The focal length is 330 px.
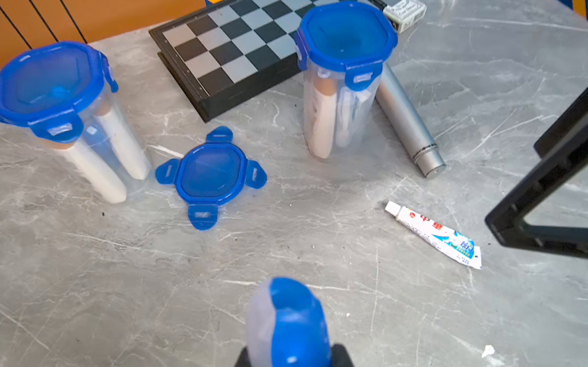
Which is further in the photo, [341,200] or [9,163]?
[9,163]

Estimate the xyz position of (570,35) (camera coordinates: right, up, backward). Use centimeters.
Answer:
(43.6, 21.9, -51.2)

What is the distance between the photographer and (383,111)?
429 millimetres

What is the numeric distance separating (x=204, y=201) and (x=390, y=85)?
0.264 meters

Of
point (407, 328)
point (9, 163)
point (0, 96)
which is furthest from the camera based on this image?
point (9, 163)

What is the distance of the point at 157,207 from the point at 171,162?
5.4cm

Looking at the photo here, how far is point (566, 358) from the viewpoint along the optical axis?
294 mm

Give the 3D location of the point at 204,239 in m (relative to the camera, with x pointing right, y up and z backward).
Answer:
(-0.096, -0.056, -0.349)

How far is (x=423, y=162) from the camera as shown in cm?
37.4

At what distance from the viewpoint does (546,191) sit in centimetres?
12.4

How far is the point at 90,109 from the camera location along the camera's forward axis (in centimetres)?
26.3

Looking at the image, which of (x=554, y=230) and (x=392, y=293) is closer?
(x=554, y=230)

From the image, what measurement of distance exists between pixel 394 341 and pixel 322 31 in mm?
271

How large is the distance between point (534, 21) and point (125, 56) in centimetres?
65.4

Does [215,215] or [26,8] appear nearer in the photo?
[215,215]

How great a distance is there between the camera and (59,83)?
0.259 metres

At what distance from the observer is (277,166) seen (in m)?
0.394

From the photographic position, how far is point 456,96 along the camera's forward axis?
0.448 metres

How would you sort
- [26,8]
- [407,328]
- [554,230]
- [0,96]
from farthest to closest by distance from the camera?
[26,8] → [407,328] → [0,96] → [554,230]

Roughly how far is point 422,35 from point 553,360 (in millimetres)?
430

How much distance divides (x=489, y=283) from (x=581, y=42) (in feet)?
1.412

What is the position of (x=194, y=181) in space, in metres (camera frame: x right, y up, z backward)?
(-0.113, 0.002, -0.374)

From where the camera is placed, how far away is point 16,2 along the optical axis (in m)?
0.442
